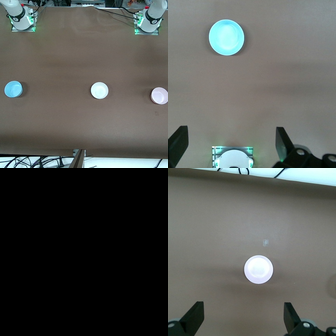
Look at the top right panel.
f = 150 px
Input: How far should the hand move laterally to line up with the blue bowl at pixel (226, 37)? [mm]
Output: 45 mm left
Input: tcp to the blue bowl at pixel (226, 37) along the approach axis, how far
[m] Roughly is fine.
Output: 0.41 m
